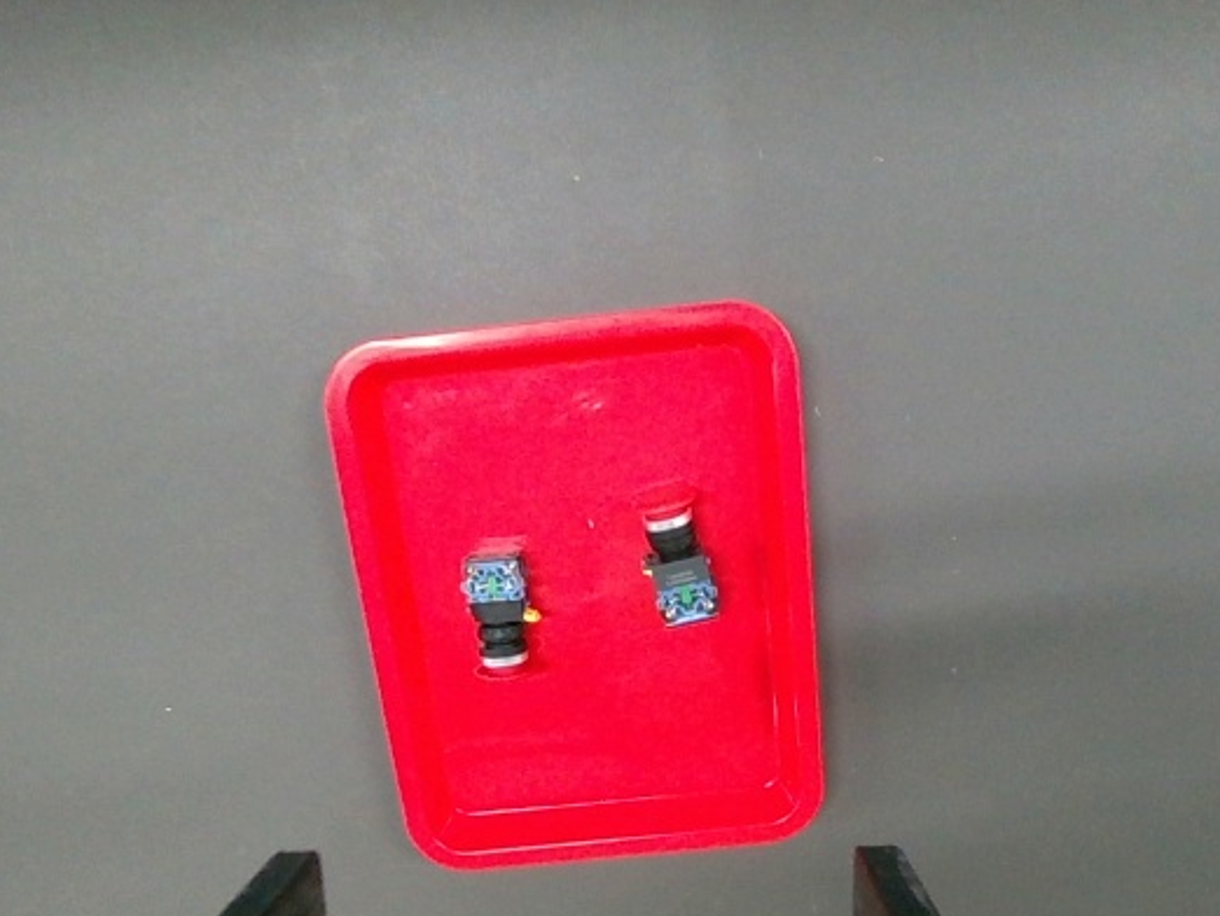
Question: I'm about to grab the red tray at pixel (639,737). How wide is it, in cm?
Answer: Maybe 26.5 cm.

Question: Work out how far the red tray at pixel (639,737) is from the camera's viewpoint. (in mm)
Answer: I'd say 586 mm.

